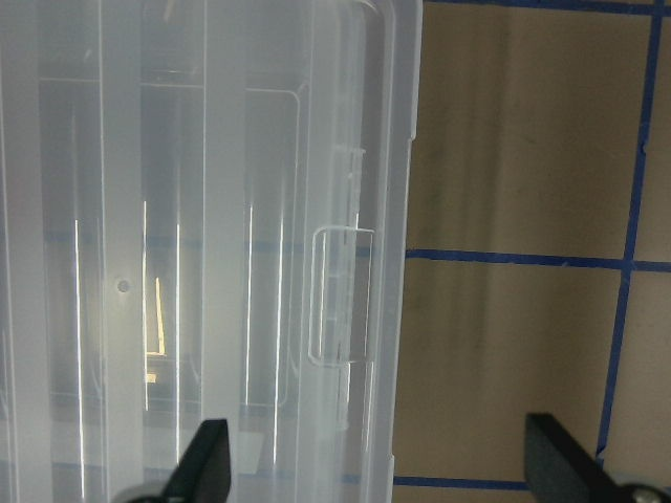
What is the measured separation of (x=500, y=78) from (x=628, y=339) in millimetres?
288

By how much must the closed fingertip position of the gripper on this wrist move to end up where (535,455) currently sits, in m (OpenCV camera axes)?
(0.044, -0.001, -0.022)

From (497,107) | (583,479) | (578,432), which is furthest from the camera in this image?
(578,432)

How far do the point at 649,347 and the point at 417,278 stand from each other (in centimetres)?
24.5

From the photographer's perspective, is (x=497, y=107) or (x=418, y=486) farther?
(x=418, y=486)

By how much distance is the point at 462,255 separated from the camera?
0.47 metres

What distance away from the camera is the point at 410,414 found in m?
0.49

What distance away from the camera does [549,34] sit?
17.59 inches

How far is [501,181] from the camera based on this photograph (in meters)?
0.46

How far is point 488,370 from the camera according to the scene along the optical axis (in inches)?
19.24

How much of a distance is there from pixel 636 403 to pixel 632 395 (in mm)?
10

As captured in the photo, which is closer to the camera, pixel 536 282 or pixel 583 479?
pixel 583 479

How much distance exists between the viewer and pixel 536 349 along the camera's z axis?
486 mm

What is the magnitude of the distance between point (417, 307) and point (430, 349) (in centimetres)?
4.5

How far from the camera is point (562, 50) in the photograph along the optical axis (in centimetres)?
44.9

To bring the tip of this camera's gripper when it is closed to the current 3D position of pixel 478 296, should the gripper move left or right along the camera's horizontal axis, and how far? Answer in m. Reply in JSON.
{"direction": "right", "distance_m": 0.124}

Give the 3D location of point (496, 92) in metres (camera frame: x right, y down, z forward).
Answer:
(0.145, -0.146, 0.454)

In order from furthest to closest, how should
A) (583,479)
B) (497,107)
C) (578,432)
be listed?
(578,432), (497,107), (583,479)

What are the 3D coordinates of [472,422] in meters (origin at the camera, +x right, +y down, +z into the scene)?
(0.134, 0.179, 0.496)

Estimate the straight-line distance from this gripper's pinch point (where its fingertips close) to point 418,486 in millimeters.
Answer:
399

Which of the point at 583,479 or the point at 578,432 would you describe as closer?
the point at 583,479

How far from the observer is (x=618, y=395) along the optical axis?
0.49m

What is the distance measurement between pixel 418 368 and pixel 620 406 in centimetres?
21.1

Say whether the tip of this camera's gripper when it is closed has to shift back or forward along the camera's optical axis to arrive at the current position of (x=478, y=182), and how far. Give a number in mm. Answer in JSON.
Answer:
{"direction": "forward", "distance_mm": 305}

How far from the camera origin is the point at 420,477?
503 millimetres

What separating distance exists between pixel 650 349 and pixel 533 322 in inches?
4.86

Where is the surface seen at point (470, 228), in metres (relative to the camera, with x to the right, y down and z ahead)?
(0.124, -0.019, 0.470)
